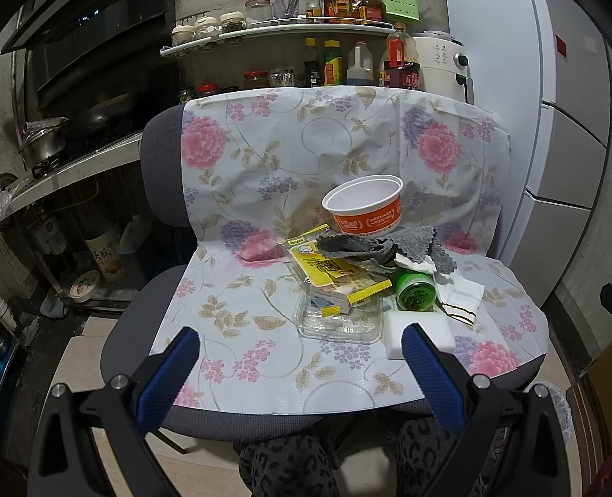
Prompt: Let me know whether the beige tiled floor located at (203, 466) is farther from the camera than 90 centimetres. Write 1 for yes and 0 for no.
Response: 0

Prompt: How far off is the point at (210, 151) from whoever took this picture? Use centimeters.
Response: 45 centimetres

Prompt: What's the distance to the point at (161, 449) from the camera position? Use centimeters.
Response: 52 centimetres

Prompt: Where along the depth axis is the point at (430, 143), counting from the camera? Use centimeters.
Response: 45 centimetres

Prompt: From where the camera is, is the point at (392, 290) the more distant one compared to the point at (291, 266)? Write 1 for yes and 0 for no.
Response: 0

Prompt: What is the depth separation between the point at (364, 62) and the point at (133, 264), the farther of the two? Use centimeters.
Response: 19 centimetres

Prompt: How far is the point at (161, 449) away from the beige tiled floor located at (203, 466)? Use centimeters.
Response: 16 centimetres

